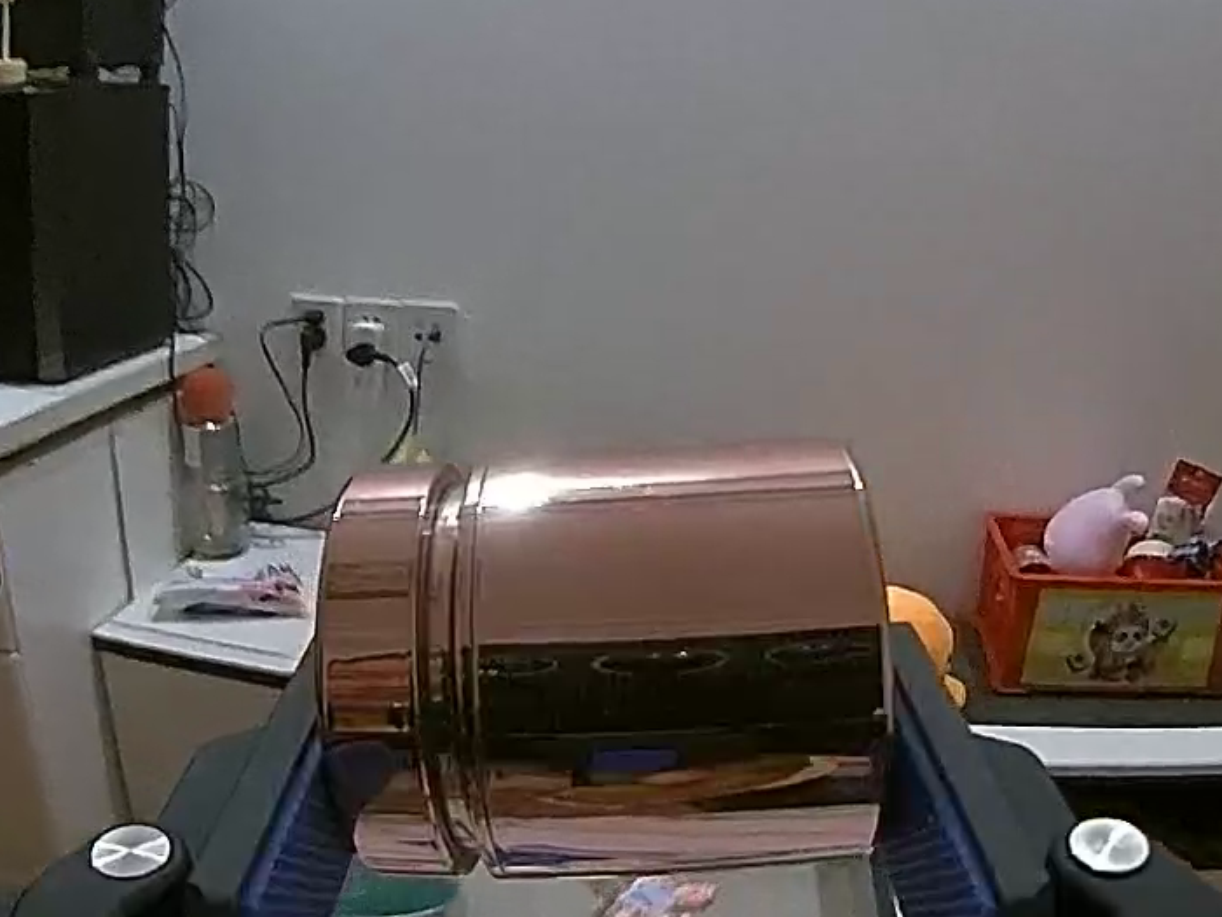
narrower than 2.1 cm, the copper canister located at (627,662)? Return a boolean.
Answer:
false
